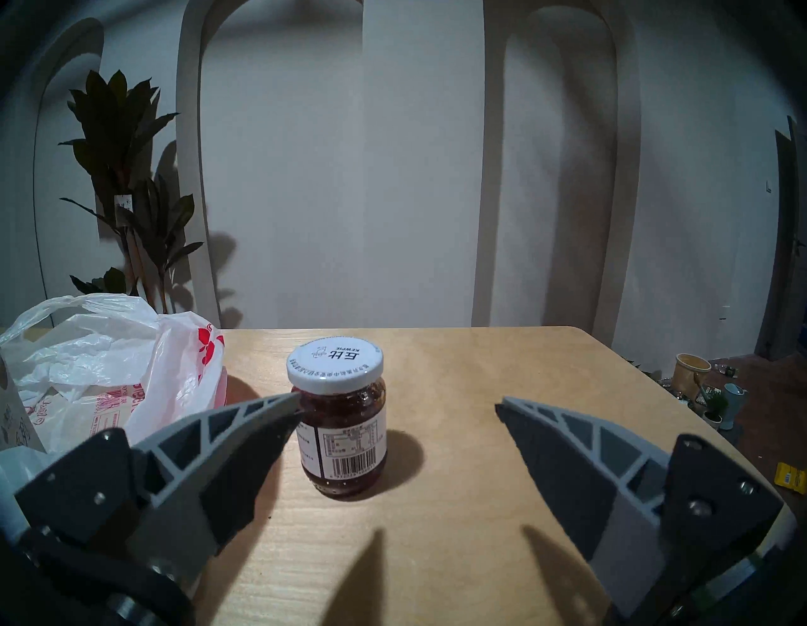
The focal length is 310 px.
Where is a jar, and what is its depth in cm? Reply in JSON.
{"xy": [334, 372], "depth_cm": 15.8}
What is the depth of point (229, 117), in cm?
128.4
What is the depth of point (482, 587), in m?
0.134
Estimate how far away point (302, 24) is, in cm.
117.2
